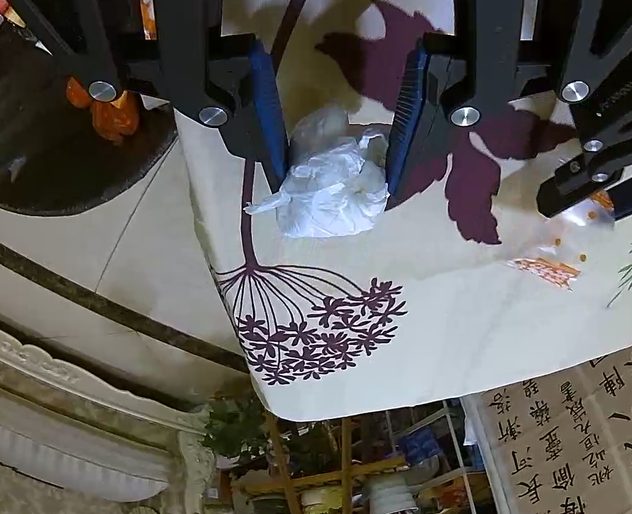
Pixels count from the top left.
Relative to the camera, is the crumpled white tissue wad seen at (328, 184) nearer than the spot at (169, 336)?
yes

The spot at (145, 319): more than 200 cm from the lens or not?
no

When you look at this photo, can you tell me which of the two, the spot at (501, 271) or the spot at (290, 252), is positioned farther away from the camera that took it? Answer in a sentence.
Of the spot at (501, 271) and the spot at (290, 252), the more remote from the camera is the spot at (501, 271).

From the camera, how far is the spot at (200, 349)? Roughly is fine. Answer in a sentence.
The depth of the spot at (200, 349) is 127 cm.

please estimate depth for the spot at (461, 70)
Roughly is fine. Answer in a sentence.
From the look of it, the spot at (461, 70) is 6 cm from the camera.

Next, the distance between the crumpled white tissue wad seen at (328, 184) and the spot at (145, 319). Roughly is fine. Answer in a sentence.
The actual distance between the crumpled white tissue wad seen at (328, 184) and the spot at (145, 319) is close to 121 cm.

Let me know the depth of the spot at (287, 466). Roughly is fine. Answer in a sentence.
The range from the camera to the spot at (287, 466) is 108 cm.

